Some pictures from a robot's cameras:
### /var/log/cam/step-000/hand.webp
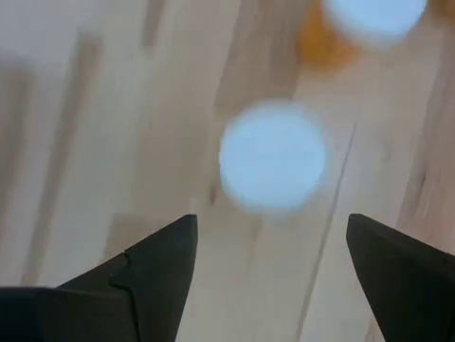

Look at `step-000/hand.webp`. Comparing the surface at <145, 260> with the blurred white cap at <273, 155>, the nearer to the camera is the surface at <145, 260>.
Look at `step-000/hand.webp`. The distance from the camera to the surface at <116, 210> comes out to 18.8 centimeters.
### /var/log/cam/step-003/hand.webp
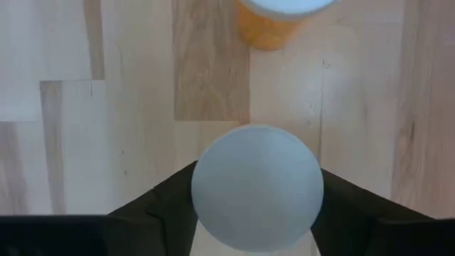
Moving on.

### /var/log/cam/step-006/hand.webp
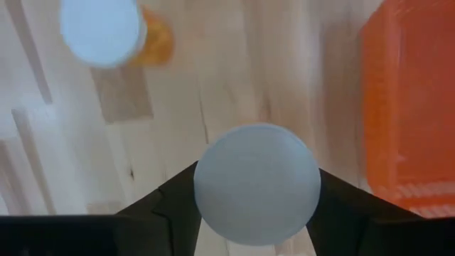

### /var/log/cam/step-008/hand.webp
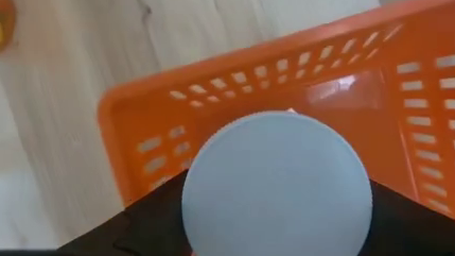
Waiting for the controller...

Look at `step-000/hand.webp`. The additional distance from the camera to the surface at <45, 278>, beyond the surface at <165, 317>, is 11.1 centimeters.
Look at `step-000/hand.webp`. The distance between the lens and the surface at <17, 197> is 18.7 centimeters.
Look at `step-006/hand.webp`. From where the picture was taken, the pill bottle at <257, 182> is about 7.7 centimeters away.
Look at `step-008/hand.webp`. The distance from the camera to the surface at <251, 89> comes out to 13.6 centimeters.
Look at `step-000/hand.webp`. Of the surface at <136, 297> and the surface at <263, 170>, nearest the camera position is the surface at <136, 297>.
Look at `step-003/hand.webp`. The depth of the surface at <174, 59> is 13.9 centimeters.
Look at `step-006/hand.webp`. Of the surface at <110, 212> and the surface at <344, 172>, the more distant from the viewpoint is the surface at <110, 212>.
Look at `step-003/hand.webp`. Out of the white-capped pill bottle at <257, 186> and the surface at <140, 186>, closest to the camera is the white-capped pill bottle at <257, 186>.
